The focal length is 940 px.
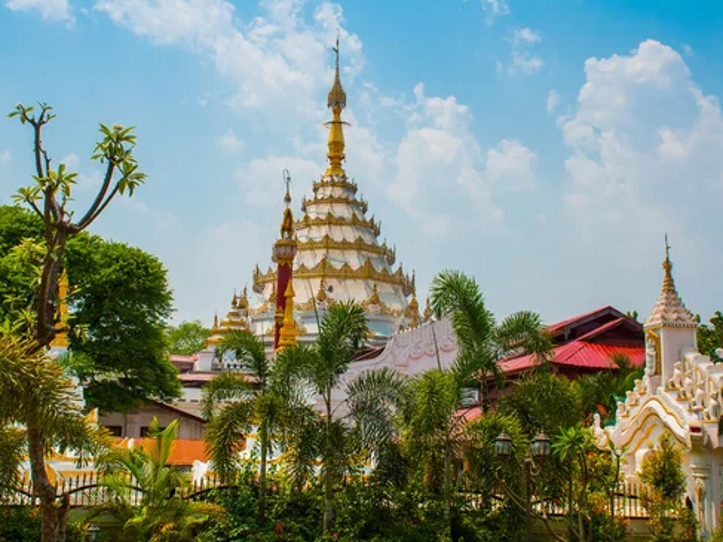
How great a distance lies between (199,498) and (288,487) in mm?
1567

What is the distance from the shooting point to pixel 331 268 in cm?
5466

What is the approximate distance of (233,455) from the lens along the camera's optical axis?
53.8 feet

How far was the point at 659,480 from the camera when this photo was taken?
638 inches

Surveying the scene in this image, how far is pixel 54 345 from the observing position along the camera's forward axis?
896 inches

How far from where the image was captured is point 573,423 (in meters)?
17.6

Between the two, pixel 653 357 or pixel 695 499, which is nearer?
pixel 695 499

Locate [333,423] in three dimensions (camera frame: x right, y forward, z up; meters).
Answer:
(-0.49, 16.16, -2.63)

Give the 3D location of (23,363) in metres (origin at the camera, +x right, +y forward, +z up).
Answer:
(-4.39, 12.08, -1.19)

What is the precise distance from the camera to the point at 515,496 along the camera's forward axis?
15987mm

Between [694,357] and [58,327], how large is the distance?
11.3 m

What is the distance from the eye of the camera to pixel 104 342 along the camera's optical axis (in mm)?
34132

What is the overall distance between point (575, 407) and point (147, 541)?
8.13 m

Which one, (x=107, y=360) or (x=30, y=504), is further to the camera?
(x=107, y=360)

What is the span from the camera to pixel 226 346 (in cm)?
1703

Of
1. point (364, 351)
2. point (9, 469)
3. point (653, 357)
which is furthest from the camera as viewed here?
point (364, 351)

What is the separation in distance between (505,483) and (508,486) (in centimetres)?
14

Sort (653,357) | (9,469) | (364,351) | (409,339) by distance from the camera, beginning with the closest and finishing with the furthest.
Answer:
(9,469) < (653,357) < (409,339) < (364,351)

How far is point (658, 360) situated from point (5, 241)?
920 inches

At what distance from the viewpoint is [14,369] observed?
39.4ft

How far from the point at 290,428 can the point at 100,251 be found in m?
20.9

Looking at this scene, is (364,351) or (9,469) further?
(364,351)

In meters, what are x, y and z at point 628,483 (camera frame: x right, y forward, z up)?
(5.11, 18.11, -4.06)
